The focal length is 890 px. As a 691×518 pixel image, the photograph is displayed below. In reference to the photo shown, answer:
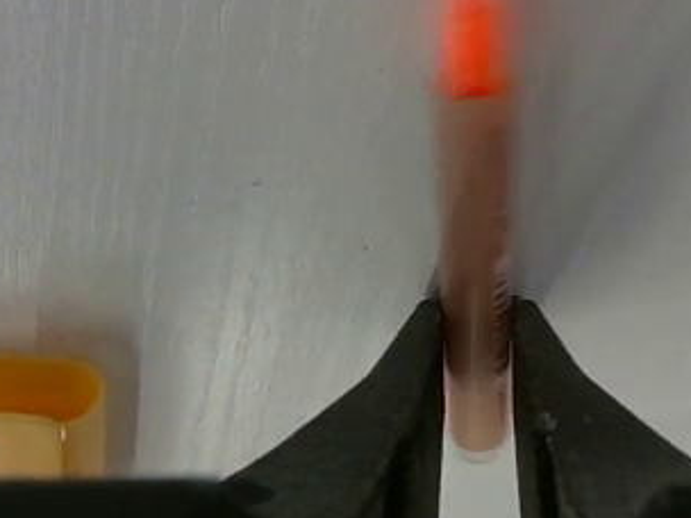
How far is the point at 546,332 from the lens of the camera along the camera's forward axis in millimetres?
125

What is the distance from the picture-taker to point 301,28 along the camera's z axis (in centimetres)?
11.5

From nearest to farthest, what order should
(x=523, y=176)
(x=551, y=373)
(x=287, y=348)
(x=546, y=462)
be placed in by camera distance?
1. (x=546, y=462)
2. (x=551, y=373)
3. (x=523, y=176)
4. (x=287, y=348)

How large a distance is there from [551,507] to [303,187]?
7.5cm

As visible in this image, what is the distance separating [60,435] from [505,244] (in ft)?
0.24

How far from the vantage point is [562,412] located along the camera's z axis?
9.5 cm

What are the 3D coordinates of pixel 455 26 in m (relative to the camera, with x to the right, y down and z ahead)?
(0.014, -0.031, 0.115)

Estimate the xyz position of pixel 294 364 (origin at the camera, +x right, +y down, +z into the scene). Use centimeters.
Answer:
(-0.8, 1.8, 16.1)

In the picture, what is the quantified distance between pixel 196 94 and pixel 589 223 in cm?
6.3

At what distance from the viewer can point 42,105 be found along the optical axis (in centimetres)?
12.3

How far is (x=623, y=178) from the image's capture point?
133 mm

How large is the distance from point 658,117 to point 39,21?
84mm

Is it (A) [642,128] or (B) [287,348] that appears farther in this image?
(B) [287,348]

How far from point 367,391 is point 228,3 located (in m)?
0.05

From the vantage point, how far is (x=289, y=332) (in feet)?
0.51

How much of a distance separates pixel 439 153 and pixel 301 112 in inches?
0.82

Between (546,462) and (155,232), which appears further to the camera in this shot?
(155,232)

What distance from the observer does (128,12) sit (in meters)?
0.11

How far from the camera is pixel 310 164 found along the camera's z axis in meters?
0.13

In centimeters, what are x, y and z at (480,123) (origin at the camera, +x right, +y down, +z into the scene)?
(1.9, -1.9, 12.5)

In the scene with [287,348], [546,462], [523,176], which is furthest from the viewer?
[287,348]

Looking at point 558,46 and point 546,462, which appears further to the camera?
point 558,46

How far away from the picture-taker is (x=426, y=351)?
0.12m
